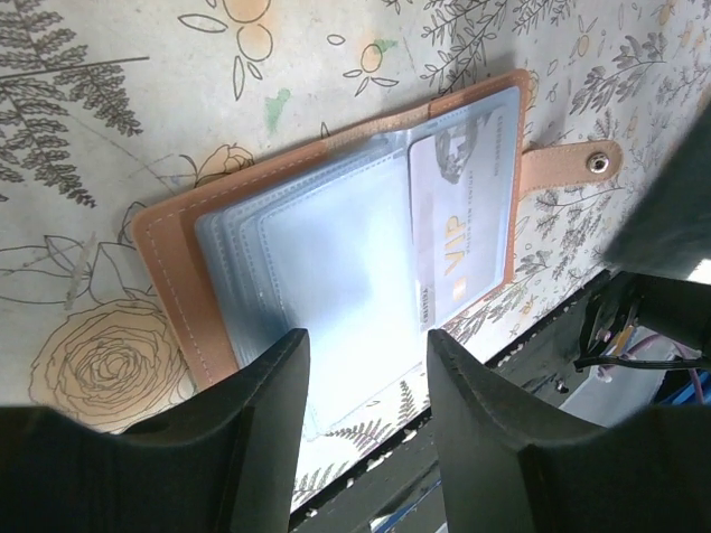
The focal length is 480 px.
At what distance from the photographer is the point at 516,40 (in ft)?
0.612

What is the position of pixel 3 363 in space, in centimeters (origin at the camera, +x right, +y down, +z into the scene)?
(-8.0, 2.2, 11.1)

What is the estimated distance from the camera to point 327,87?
139 mm

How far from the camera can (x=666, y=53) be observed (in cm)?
28.4

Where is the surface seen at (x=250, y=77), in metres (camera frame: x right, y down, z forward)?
(-0.027, -0.048, 0.123)

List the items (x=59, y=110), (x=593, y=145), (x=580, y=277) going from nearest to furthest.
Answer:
(x=59, y=110) → (x=593, y=145) → (x=580, y=277)

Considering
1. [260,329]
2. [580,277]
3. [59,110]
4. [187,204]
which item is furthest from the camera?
[580,277]

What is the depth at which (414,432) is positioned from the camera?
257 millimetres

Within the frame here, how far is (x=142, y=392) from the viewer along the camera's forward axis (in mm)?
138

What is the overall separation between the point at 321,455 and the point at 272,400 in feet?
0.420

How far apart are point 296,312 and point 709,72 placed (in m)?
0.381

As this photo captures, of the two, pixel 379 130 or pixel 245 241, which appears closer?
pixel 245 241

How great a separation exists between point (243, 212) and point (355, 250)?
0.145ft

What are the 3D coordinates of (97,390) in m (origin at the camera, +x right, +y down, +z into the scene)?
(-0.068, 0.033, 0.129)

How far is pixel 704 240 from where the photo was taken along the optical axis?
14.3 centimetres

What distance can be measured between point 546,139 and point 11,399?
0.229 m

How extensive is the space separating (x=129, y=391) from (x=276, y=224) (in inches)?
2.45

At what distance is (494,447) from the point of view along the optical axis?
0.065 meters

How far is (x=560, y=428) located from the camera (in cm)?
6.9

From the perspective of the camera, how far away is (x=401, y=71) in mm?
155

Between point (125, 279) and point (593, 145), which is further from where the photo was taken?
point (593, 145)

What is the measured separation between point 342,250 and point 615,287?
0.306 meters
